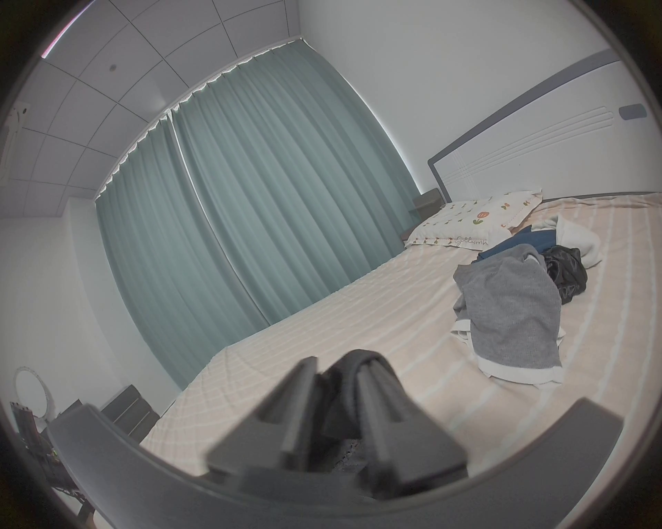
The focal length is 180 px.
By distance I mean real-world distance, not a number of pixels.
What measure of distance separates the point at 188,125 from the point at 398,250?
93.89 inches

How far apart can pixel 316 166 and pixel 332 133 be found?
35.0 cm

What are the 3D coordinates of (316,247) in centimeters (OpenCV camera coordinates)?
(-11.1, -13.6, 141.3)

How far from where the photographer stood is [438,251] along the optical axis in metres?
0.749

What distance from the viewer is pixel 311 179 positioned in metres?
1.345

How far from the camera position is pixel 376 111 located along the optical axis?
121.4cm

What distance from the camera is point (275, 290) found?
1.438 metres

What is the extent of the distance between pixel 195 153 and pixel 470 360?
2.147 meters

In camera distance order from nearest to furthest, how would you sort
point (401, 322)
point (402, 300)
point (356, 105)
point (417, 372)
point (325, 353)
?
point (417, 372)
point (401, 322)
point (325, 353)
point (402, 300)
point (356, 105)

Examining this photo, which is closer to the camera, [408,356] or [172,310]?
[408,356]

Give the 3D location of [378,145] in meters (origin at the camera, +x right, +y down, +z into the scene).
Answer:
(0.422, -1.031, 1.357)

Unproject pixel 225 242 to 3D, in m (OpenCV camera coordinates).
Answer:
(-0.875, -0.180, 1.361)

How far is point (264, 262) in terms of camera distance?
1.405m

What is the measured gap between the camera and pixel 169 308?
1.401 metres

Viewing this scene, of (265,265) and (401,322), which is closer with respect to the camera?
(401,322)

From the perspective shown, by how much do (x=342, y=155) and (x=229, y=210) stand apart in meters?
1.049

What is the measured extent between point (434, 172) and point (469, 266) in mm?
989

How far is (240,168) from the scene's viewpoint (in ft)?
4.244

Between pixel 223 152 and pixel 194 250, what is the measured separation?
90.8cm

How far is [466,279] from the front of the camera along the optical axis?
39.3 centimetres

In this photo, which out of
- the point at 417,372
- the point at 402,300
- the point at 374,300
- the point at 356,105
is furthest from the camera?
the point at 356,105

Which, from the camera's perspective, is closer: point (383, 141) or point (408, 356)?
point (408, 356)

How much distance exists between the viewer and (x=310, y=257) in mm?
1420
